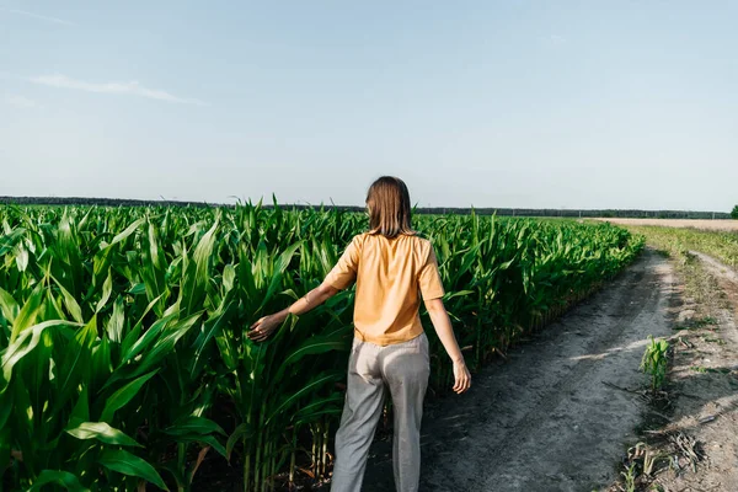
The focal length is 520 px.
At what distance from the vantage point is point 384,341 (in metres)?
2.75

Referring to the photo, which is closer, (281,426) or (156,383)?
(156,383)

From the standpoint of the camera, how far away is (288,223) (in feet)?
19.6

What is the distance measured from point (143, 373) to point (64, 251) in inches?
55.0

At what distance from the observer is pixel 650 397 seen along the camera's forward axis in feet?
17.3

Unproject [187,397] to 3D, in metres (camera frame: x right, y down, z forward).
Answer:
(-0.90, 0.76, 2.57)

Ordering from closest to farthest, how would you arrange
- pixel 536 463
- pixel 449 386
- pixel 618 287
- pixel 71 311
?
pixel 71 311 < pixel 536 463 < pixel 449 386 < pixel 618 287

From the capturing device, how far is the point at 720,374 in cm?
605

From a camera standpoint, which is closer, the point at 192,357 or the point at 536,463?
the point at 192,357

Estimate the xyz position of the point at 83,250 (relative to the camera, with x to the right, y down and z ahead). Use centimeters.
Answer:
(-248, 4, 447)

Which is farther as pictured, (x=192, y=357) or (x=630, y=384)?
(x=630, y=384)

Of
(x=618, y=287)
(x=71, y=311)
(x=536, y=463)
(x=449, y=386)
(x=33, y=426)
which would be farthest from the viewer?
(x=618, y=287)

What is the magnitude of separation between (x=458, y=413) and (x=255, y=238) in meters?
2.59

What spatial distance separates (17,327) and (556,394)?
16.1 ft

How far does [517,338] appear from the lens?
7.29m

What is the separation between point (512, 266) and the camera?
6.28m

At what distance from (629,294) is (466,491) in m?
9.92

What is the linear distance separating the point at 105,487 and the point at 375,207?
5.71 feet

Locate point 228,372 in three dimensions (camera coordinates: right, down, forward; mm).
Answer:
(-740, 662, 2711)

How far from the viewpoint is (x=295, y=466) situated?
11.1 feet

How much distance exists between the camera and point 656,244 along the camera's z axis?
28344 mm

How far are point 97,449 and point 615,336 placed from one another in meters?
7.61

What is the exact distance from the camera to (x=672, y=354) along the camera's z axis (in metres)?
6.85
